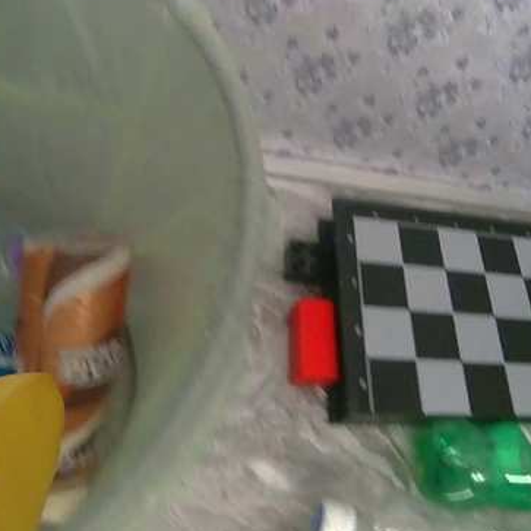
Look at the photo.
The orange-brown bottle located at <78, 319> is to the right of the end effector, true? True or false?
false
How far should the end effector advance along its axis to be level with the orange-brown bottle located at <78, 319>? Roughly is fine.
18 cm
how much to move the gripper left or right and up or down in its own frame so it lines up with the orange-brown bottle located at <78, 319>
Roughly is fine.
left: 13 cm, down: 12 cm
